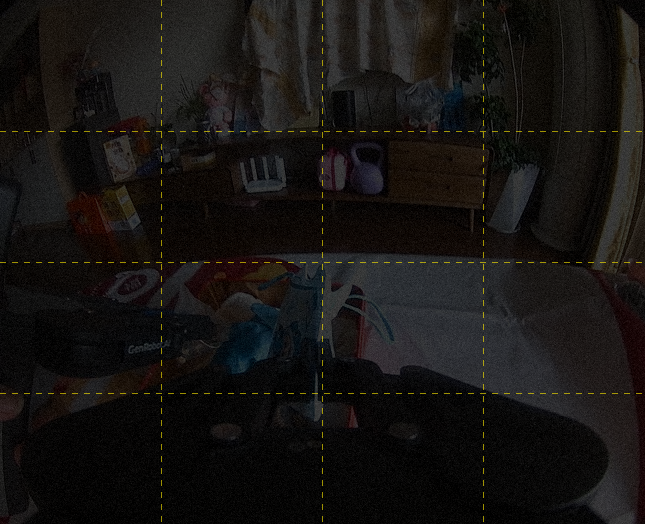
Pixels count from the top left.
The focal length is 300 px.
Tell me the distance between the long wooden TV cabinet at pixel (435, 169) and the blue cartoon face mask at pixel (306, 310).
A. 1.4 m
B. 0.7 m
A
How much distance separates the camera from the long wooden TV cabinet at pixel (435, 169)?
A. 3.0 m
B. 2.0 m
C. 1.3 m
C
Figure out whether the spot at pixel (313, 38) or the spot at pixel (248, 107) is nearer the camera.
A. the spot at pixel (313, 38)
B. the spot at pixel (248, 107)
A
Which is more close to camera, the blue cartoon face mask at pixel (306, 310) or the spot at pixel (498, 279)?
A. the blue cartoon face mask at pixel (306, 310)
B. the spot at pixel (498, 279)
A
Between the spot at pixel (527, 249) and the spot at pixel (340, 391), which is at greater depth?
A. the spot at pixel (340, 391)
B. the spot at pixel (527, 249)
B
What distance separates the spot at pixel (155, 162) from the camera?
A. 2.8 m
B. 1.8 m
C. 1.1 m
B
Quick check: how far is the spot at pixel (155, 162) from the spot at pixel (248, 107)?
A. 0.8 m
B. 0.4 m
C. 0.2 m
A
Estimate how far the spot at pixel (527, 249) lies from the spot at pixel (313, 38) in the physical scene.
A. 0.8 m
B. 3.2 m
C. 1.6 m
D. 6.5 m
C
